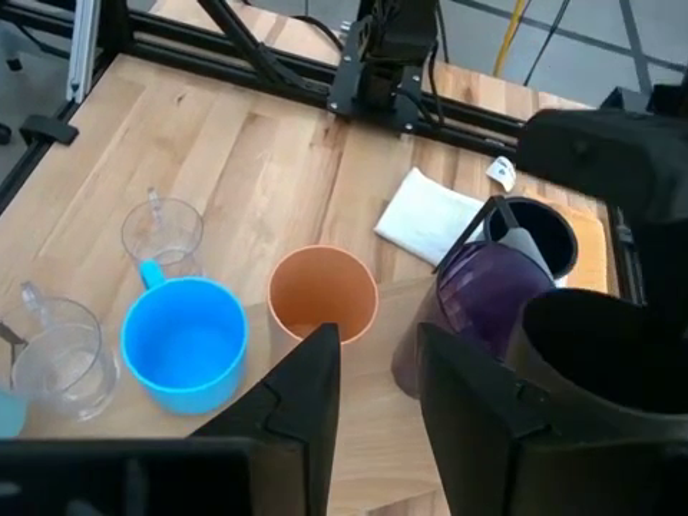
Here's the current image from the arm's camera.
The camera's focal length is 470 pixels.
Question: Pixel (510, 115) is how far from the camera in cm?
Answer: 73.4 centimetres

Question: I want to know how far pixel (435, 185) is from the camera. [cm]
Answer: 61.7 centimetres

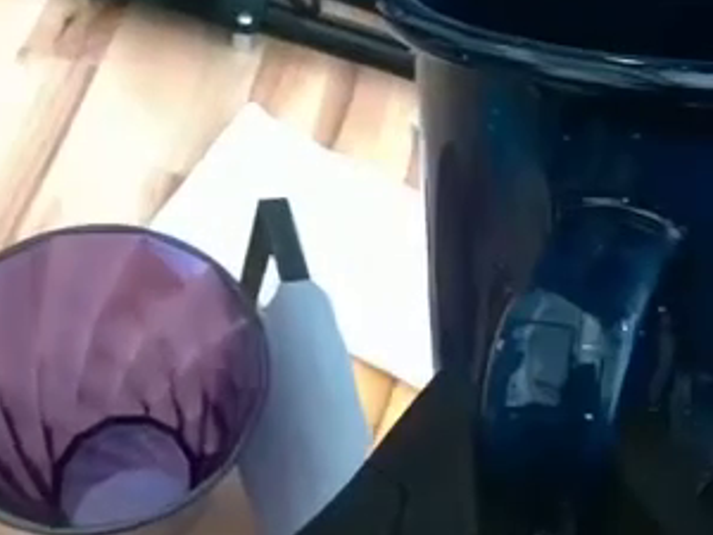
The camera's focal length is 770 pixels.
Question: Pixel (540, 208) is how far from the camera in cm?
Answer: 10.6 centimetres

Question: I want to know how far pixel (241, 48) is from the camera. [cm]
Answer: 54.8 centimetres

